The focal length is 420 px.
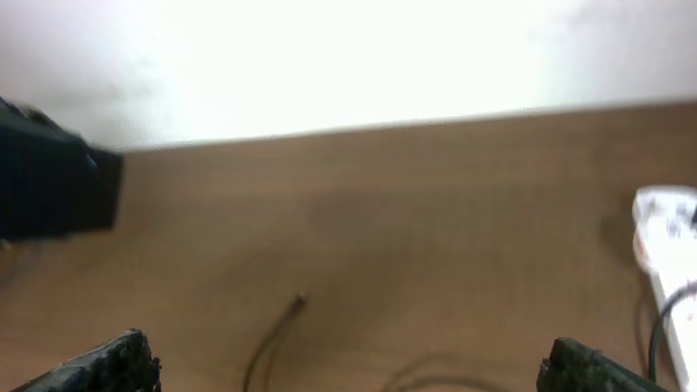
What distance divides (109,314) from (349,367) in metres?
0.36

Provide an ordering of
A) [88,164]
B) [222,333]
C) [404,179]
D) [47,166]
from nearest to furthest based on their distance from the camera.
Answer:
[47,166] → [88,164] → [222,333] → [404,179]

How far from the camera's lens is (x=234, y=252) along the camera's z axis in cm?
58.0

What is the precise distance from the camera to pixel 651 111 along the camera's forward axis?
55.2cm

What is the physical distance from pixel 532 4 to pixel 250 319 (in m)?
0.52

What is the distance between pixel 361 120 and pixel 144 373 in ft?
2.07

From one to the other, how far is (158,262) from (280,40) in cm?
37.5

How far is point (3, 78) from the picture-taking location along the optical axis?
814mm

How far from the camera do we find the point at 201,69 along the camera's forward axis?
693mm

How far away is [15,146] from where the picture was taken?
0.890 ft

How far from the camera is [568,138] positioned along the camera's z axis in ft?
1.83

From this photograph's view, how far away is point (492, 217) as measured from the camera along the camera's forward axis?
19.75 inches

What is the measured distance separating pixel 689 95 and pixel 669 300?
1.127 feet

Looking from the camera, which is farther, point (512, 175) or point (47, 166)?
point (512, 175)

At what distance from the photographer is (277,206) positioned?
0.62m

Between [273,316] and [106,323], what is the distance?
0.25 metres

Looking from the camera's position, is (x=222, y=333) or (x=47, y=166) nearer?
(x=47, y=166)

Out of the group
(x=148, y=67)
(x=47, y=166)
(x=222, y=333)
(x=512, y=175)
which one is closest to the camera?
(x=47, y=166)

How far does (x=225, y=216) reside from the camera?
639 millimetres

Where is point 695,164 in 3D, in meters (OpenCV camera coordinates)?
(0.405, -0.037, 0.475)

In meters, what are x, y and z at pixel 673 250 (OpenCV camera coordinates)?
(0.285, 0.048, 0.356)

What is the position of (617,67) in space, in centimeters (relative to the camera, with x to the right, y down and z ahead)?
(35.6, -17.1, 54.3)

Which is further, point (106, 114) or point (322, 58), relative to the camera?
point (106, 114)
